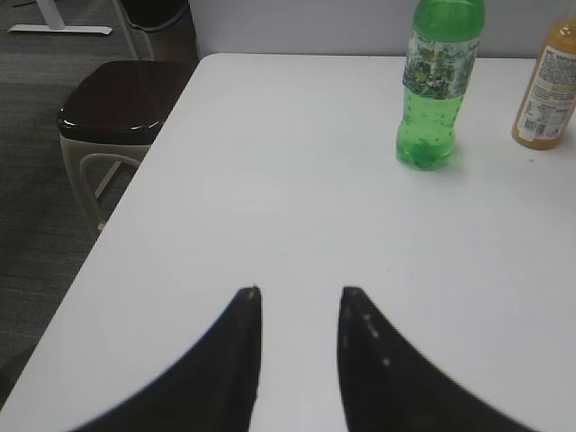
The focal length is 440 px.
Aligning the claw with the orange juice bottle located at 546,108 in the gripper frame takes 25.5 cm right and 0.4 cm up.
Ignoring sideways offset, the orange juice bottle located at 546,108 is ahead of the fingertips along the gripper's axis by 35.7 cm.
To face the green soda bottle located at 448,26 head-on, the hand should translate 12.6 cm right and 8.0 cm up.
